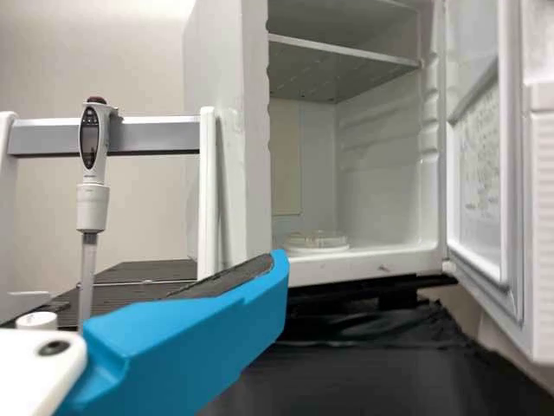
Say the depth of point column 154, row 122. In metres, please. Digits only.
0.486

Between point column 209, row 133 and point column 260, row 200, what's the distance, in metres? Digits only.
0.120

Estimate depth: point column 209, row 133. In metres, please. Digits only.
0.468

